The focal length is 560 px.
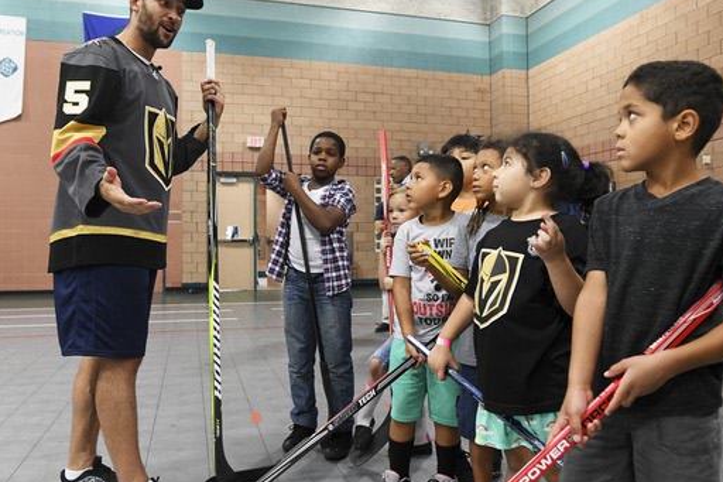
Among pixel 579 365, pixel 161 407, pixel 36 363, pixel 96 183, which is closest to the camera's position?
pixel 579 365

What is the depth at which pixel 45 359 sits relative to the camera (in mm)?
4841

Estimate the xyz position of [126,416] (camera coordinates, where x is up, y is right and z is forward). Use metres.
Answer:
(-0.63, -0.84, 2.01)

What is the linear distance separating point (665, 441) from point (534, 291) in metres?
0.51

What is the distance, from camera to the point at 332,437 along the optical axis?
2656 millimetres

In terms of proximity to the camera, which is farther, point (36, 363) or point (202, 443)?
point (36, 363)

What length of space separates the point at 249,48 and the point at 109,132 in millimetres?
9574

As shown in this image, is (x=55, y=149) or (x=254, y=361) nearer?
(x=55, y=149)

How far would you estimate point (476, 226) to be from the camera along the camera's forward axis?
216 cm

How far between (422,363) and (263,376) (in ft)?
7.90

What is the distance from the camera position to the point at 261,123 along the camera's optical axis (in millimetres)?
10978

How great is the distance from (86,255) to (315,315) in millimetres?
1179

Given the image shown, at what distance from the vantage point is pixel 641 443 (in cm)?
118

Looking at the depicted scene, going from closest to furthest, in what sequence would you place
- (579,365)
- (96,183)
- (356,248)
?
(579,365) → (96,183) → (356,248)

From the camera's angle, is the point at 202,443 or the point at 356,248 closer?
the point at 202,443

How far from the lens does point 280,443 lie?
112 inches

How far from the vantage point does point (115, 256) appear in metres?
1.96

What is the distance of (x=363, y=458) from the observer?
2.59 metres

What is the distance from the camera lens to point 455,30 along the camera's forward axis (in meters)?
11.9

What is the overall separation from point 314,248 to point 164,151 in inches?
37.4

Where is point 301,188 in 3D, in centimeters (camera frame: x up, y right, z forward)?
(25, -29, 273)

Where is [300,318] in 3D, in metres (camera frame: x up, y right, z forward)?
(-0.40, -0.31, 2.86)

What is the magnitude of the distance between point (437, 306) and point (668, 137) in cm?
118
